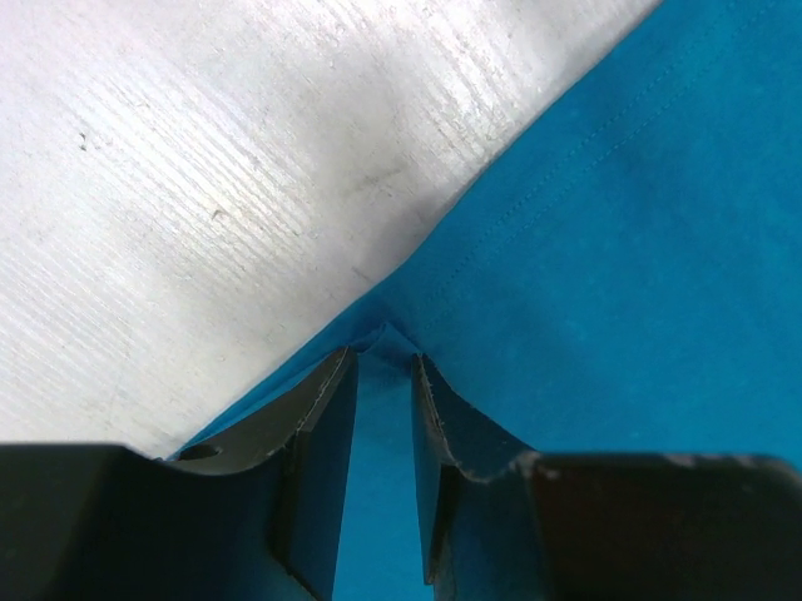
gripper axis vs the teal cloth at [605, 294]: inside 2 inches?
no
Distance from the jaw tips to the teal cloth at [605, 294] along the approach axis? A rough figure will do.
I'd say 2 centimetres.
